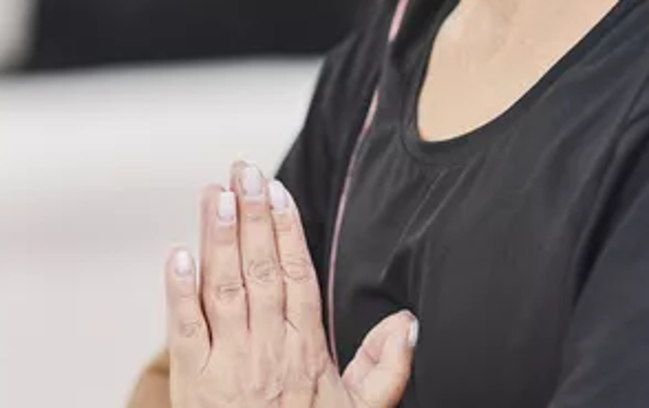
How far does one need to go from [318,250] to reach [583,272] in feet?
2.12

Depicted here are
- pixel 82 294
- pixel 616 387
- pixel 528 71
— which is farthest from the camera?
pixel 82 294

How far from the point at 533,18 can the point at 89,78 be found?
12.1 metres

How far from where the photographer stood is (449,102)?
288 centimetres

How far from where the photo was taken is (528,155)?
2.62 meters

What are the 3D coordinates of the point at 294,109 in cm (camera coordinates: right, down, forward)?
(-8, -25, 1285)

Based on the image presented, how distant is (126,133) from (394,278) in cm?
1008

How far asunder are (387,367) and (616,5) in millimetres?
235

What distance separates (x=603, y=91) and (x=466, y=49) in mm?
356

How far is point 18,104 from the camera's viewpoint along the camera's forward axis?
1411 cm

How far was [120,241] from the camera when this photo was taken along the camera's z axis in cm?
1010

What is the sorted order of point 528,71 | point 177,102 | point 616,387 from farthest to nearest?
1. point 177,102
2. point 528,71
3. point 616,387

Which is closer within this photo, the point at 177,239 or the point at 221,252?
the point at 221,252

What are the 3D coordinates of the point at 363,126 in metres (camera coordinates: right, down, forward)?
(0.02, -0.05, 3.08)

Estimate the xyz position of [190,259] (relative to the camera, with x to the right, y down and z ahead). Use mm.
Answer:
(-73, 30, 2687)

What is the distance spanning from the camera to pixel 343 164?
310cm

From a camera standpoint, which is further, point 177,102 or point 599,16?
point 177,102

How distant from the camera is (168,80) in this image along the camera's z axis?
14.6 meters

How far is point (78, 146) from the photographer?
12.6 meters

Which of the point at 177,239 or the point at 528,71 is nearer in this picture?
the point at 528,71

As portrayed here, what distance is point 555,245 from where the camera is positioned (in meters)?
2.53

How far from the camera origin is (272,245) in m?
2.70

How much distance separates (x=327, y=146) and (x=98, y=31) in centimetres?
1184
